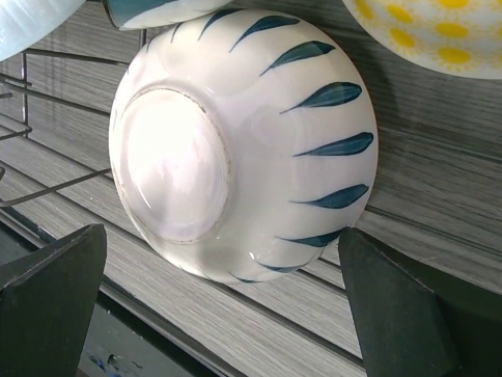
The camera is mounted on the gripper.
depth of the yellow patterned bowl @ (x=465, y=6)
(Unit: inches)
3.5 in
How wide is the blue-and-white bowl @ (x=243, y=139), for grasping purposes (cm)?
9.4 cm
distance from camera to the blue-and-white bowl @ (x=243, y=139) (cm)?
11.6 cm
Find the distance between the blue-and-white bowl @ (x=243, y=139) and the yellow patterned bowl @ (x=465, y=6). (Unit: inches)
2.4 in
